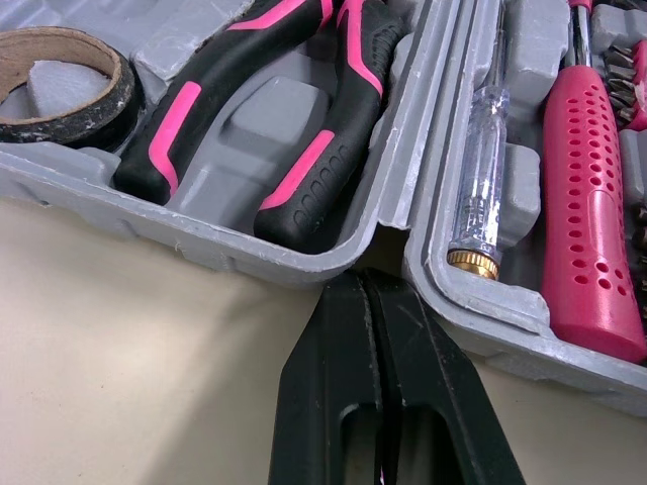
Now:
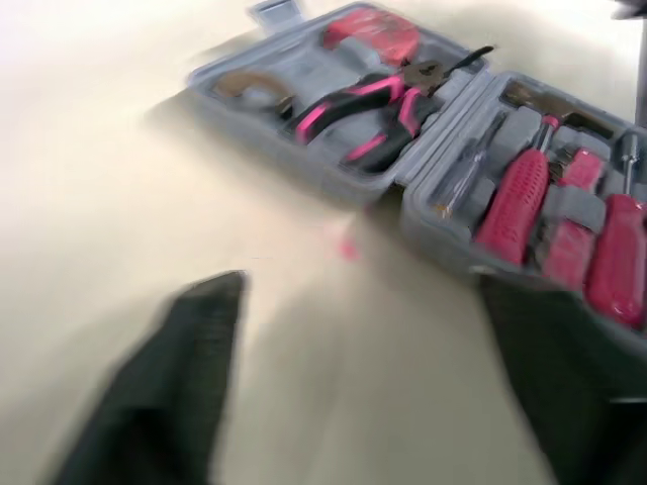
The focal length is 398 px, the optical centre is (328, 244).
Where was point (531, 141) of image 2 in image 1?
[567, 49]
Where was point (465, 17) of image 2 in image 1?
out of view
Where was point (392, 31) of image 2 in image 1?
out of view
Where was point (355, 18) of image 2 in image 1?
out of view
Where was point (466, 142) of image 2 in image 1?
[474, 84]
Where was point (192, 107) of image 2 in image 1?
out of view
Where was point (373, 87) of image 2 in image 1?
[284, 8]
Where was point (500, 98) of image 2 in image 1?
out of view
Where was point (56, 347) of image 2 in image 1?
out of view
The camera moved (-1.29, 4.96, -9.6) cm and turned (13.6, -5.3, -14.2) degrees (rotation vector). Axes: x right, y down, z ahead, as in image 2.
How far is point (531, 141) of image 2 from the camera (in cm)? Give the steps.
In image 1: (567, 49)
Lens distortion: small
Without the rotation = (567, 49) rotated by (-13.6, 5.3, 14.2) degrees = (631, 213)
Disparity in x = 631 - 531 = 100 px
Pixels from centre = 631 - 328 = 303 px
Depth = (focal length · move right - pixels from centre · move ahead) / disparity = (398 · (-1.29) - 303 · (-9.6)) / 100 = (-513.42 - (-2908.8)) / 100 = 2395.38 / 100 = 24.0 cm
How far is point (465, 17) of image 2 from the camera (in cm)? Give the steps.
In image 1: out of view, so can't triangulate
Depth by eye ≈ 37.0 cm
